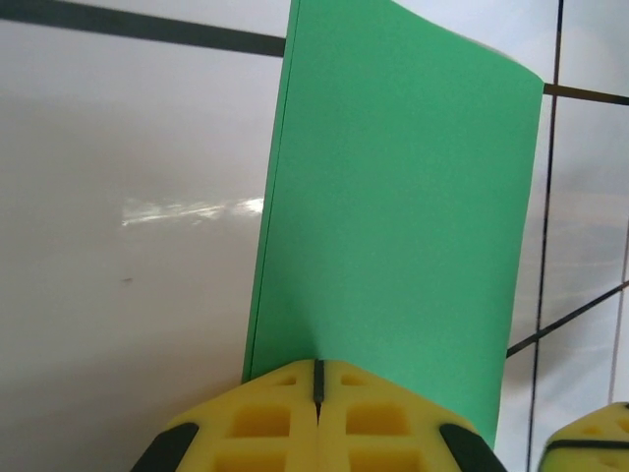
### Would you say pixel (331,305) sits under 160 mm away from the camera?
Yes

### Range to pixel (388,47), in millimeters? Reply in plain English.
In this image, the depth of pixel (388,47) is roughly 96 mm.

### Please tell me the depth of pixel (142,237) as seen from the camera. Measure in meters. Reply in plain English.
The estimated depth of pixel (142,237) from the camera is 0.069 m.

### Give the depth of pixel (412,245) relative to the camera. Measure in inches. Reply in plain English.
Pixel (412,245) lies at roughly 4.4 in from the camera.

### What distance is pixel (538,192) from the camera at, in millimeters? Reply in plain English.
Along the camera's viewing axis, pixel (538,192) is 149 mm out.

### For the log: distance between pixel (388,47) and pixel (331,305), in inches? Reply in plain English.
Between pixel (388,47) and pixel (331,305), the distance is 2.6 in.

